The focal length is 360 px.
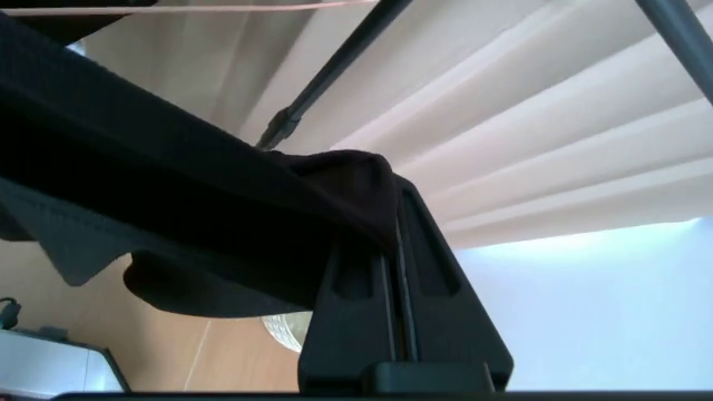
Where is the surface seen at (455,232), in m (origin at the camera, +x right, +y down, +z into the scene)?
(0.357, 0.118, 1.294)

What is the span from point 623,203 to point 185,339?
3.939ft

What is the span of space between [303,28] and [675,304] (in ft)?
3.062

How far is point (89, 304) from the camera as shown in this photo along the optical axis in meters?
0.917

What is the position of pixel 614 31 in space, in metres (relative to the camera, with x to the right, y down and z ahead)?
(0.360, -0.232, 0.499)

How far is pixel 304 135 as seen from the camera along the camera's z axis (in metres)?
1.009

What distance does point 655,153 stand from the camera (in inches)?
27.12

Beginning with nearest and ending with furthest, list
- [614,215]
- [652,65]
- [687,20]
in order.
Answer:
[687,20]
[652,65]
[614,215]

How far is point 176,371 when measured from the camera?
39.40 inches

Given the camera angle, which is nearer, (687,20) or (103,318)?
(687,20)

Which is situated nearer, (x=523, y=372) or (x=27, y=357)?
(x=27, y=357)

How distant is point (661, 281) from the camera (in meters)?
0.781

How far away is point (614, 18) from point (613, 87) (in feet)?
0.448

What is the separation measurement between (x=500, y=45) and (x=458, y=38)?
0.218 feet

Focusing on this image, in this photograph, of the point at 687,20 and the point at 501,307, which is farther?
the point at 501,307

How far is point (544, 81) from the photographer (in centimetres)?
60.8

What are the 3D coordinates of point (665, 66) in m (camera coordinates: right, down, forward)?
(0.452, -0.193, 0.524)

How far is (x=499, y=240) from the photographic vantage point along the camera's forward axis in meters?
1.143

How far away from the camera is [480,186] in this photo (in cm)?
98.1

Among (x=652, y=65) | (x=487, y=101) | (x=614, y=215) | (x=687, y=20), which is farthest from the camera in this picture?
(x=614, y=215)

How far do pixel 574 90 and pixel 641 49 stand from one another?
0.109 meters

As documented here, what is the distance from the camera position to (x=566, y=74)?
582 millimetres

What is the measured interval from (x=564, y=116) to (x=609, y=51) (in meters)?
0.154
